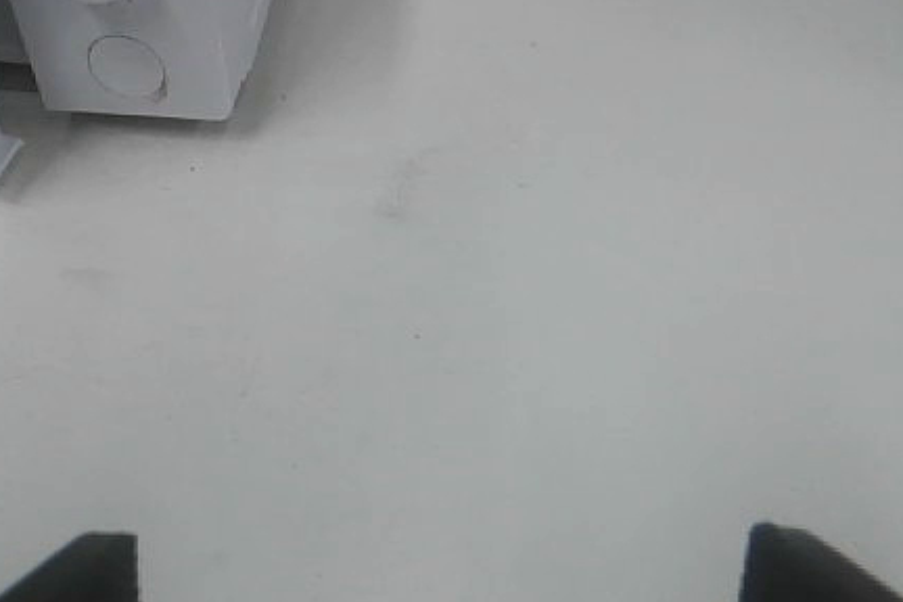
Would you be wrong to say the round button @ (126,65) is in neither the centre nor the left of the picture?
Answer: yes
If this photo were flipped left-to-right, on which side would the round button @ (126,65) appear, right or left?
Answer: right
